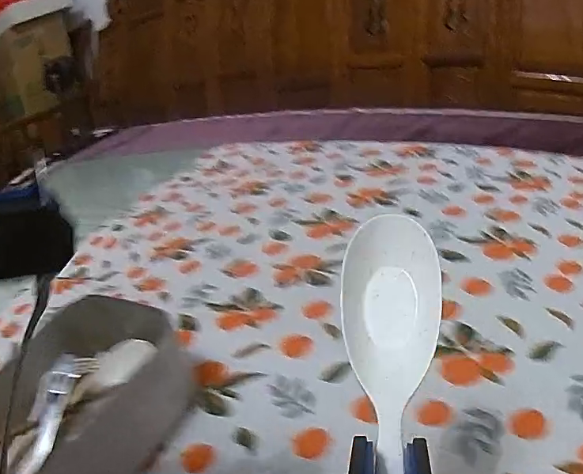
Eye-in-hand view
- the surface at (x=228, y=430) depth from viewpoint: 268 millimetres.
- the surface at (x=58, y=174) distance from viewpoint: 1011 millimetres.
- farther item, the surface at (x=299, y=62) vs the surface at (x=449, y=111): The surface at (x=299, y=62).
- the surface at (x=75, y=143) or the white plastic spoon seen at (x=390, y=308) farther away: The surface at (x=75, y=143).
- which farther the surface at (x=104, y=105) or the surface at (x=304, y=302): The surface at (x=104, y=105).
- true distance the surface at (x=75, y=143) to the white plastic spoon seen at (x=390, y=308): 2023 millimetres.
